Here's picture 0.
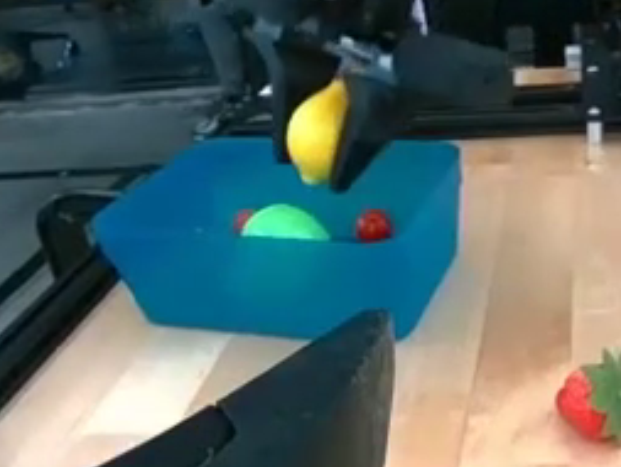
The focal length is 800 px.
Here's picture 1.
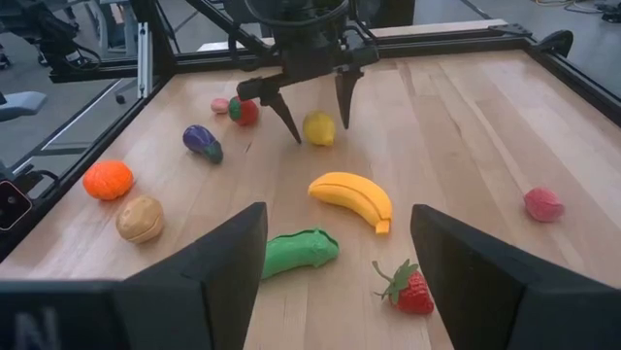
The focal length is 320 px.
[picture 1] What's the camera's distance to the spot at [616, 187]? 32.5 centimeters
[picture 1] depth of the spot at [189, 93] 60.1 centimeters
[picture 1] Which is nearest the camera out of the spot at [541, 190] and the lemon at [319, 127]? The spot at [541, 190]
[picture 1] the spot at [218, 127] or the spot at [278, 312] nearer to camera The spot at [278, 312]
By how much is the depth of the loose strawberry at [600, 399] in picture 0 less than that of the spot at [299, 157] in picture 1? 10.2 centimeters
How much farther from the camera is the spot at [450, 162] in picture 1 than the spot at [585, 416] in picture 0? 5.8 centimeters
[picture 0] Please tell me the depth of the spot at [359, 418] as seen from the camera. 8.8 centimeters
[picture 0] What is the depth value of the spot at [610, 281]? 42.7 centimeters
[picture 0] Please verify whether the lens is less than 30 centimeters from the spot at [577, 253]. No
